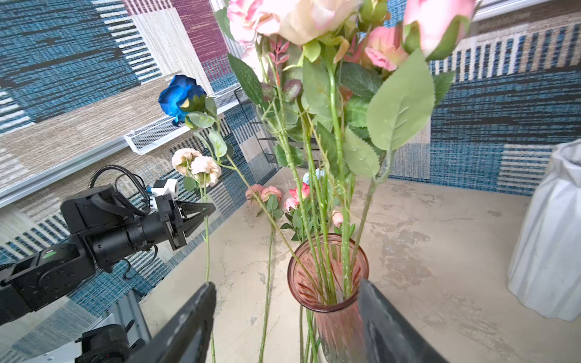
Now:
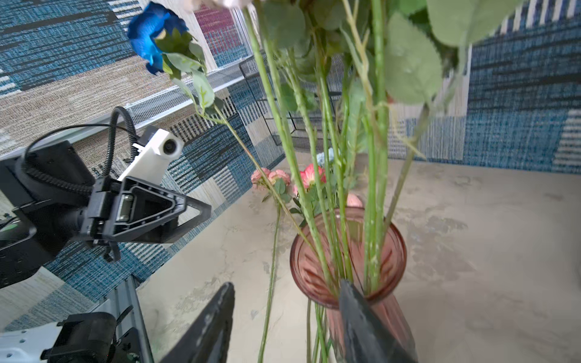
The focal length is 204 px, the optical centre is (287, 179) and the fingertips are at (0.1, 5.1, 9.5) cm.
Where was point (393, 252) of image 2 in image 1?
[361, 269]
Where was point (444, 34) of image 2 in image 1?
[378, 143]
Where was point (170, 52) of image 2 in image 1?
[191, 112]
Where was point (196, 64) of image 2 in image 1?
[211, 120]
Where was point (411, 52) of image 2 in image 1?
[360, 150]
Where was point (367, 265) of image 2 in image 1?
[343, 279]
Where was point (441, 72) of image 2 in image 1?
[378, 163]
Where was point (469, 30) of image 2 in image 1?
[391, 143]
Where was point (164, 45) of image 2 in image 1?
[187, 109]
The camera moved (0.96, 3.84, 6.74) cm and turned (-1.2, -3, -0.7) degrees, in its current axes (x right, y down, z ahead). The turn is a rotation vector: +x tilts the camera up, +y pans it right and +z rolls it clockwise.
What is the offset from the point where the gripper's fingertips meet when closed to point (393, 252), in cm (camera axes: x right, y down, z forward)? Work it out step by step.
In image 1: (361, 269)
Lens distortion: small
Corrected for the turn = (361, 269) rotated by (1.2, 3, 0.7) degrees = (371, 267)
Parallax in x = 371 - 393 = -22 px
Pixels from centre = 371 - 287 = 84 px
Depth = (focal length * move right - pixels from centre * move ahead) / parallax = (204 * 0.96 - 84 * 6.74) / (-22) = (195.84 - 566.16) / (-22) = -370.32 / (-22) = 16.8 cm
Right of the camera: about 8.8 cm
Down from the camera: about 5.6 cm
From the fingertips = (right, down, depth) - fingertips = (8.8, 5.6, 16.8) - (0.1, 5.1, 9.5) = (8.7, 0.5, 7.3) cm
Between the fingers? no
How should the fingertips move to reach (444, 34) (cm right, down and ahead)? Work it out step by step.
In image 1: (378, 143)
Lens distortion: small
Corrected for the turn = (378, 143) rotated by (1.2, 3, 0.7) degrees = (392, 139)
Parallax in y = 139 - 34 = 105 px
Pixels from centre = 139 - 179 = -40 px
Depth = (focal length * move down - pixels from centre * move ahead) / parallax = (204 * 3.84 - (-40) * 6.74) / 105 = (783.36 - (-269.6)) / 105 = 1052.96 / 105 = 10.0 cm
Right of the camera: about 7.7 cm
Down from the camera: about -6.6 cm
From the fingertips = (right, down, depth) - fingertips = (7.7, -6.6, 10.0) - (0.1, 5.1, 9.5) = (7.6, -11.7, 0.5) cm
Between the fingers? no
